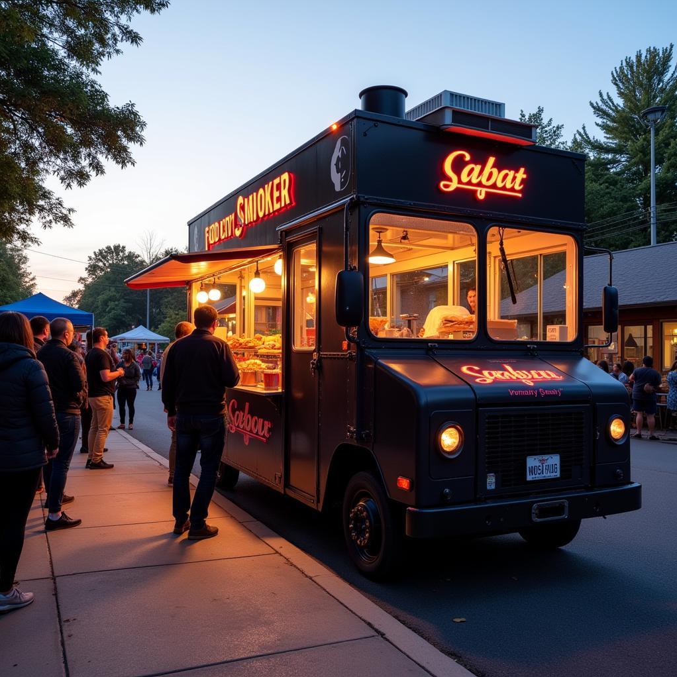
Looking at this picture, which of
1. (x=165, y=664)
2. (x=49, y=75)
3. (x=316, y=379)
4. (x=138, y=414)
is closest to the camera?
(x=165, y=664)

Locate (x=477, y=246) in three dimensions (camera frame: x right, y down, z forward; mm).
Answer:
(1137, -752, 5402)

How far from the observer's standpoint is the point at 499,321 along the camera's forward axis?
18.2ft

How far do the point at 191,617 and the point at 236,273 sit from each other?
17.3ft

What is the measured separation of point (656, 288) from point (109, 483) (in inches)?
650

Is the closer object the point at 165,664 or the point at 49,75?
the point at 165,664

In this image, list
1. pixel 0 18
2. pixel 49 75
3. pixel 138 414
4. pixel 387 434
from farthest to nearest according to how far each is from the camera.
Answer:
pixel 138 414 > pixel 49 75 > pixel 0 18 > pixel 387 434

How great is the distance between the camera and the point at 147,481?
8250 millimetres

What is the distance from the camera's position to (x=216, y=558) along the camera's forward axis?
16.9 ft

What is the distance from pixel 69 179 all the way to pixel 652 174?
23639 mm

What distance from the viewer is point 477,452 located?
4.41 meters

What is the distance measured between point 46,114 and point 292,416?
10.4m

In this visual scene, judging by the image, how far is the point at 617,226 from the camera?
36.6 meters

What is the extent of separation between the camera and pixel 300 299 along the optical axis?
6.08 m

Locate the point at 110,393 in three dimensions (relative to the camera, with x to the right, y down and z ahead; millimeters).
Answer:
(-3277, 787, 9500)

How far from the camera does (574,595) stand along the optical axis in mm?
4648

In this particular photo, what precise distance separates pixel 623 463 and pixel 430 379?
5.86ft

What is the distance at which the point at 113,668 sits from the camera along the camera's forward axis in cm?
336

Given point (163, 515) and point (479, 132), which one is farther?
point (163, 515)

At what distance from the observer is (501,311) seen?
5668 millimetres

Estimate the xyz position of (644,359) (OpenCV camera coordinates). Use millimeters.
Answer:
(6464, 441, 13945)

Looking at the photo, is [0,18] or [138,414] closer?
[0,18]

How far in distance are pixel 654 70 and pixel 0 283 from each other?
138 feet
